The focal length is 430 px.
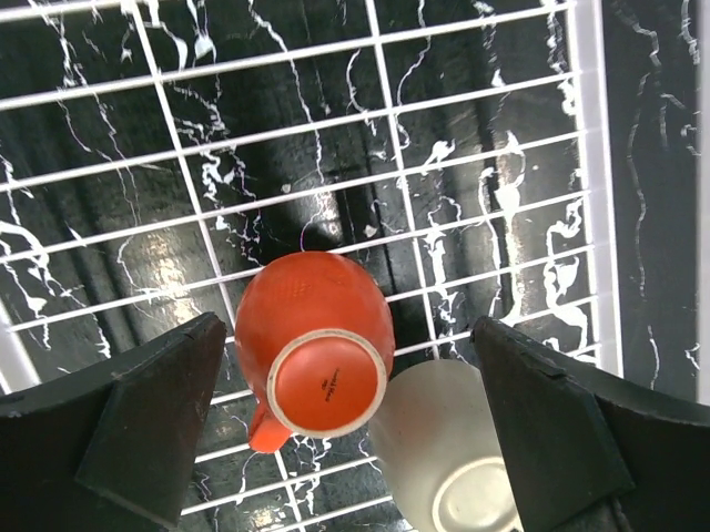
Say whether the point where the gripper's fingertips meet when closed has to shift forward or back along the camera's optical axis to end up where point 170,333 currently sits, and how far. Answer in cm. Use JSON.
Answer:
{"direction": "back", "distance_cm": 2.8}

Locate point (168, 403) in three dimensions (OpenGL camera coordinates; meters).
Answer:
(-0.046, -0.033, -0.105)

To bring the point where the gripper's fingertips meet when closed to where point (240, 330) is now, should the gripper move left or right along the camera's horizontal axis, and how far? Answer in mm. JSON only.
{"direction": "left", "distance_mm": 41}

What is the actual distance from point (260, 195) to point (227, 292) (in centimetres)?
5.3

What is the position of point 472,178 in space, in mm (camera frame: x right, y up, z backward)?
(62, 49, -234)

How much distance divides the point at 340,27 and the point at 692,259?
257 millimetres

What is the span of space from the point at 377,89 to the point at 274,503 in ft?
0.797

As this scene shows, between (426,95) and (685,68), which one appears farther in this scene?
(685,68)

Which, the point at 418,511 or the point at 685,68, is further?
the point at 685,68

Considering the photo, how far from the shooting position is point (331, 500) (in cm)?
26.6

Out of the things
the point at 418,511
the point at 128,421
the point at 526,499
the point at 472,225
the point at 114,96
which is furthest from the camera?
the point at 472,225

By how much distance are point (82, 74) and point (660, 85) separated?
0.298 meters

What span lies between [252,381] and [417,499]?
76 millimetres

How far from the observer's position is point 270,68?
0.203m

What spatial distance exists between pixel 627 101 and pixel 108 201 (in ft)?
0.915

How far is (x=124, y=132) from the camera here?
19.9cm

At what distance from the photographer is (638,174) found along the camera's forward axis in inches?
9.89

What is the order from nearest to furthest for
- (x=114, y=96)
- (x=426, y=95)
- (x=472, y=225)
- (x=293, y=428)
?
(x=293, y=428), (x=114, y=96), (x=426, y=95), (x=472, y=225)

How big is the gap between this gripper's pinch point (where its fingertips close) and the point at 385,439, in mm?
65

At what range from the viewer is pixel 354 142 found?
218mm

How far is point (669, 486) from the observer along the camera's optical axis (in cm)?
6.0

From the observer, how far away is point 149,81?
0.641ft

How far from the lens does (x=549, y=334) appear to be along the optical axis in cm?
26.6

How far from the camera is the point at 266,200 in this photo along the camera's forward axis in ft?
0.713

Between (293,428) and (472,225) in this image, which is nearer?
(293,428)

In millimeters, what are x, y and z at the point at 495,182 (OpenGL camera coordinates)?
(76, 48, -237)

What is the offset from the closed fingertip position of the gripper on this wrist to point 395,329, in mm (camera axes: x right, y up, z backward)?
(24, -15, -97)
